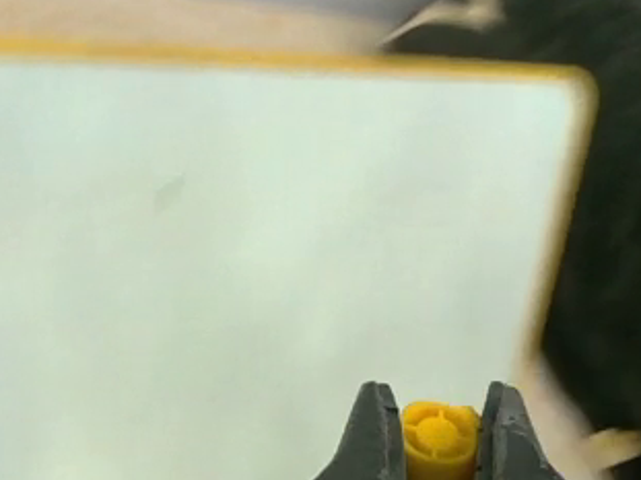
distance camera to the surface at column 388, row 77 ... 403 millimeters
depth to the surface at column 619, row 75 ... 677 millimeters
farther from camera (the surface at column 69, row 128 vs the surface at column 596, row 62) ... the surface at column 596, row 62
